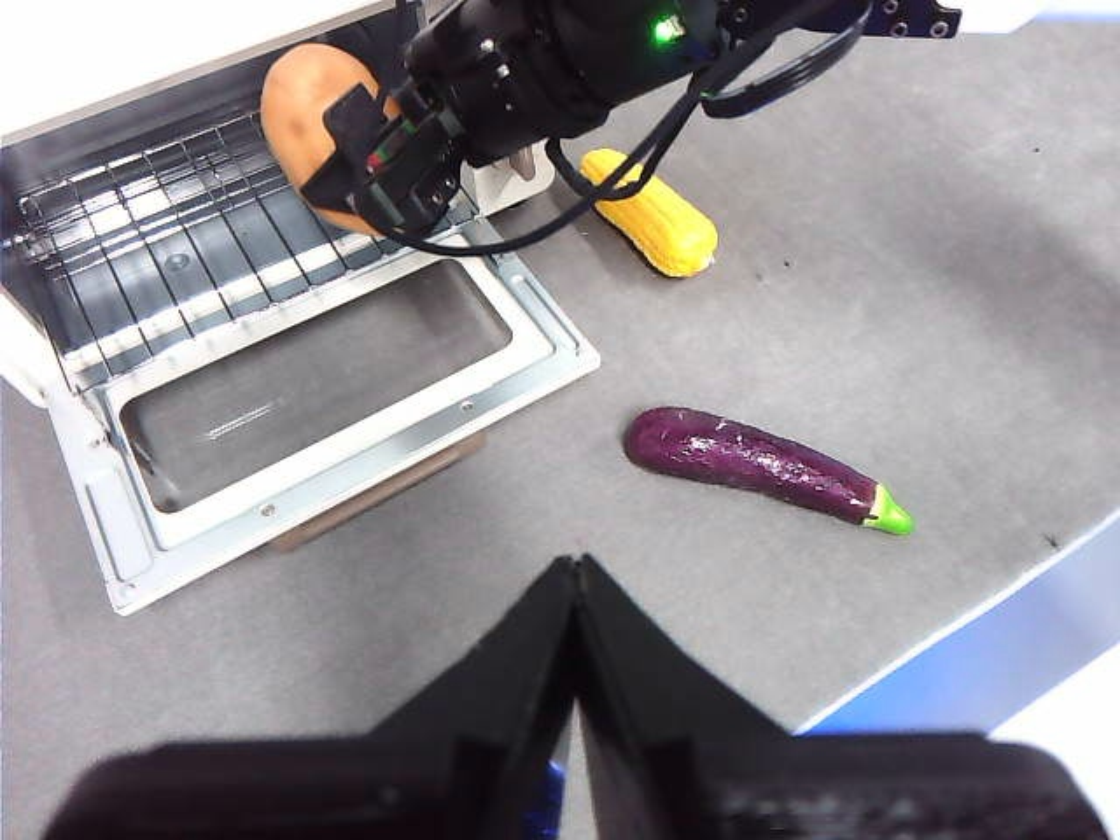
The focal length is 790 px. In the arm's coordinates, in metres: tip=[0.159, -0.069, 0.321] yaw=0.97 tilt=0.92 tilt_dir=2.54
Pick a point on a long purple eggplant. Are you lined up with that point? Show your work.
Long purple eggplant: pixel (674, 441)
Spot straight below the gripper: (582, 828)
Error right in the picture ≈ 0.056 m
Error up in the picture ≈ 0.197 m
Picture right, in the arm's axes = (cos(yaw), sin(yaw)) = (cos(0.97), sin(0.97)) = (0.565, 0.825)
Picture up, in the arm's axes = (-sin(yaw), cos(yaw)) = (-0.825, 0.565)
Move = error right × picture right + error up × picture up = 0.056 × (0.565, 0.825) + 0.197 × (-0.825, 0.565) = (-0.131, 0.158) m
New position = tip + move = (0.159, -0.069) + (-0.131, 0.158) = (0.028, 0.089) m
Length of the move = √((-0.131)² + 0.158²) = 0.205 m
Lined up (within 0.02 m)? 0.205 ≥ 0.02, so no
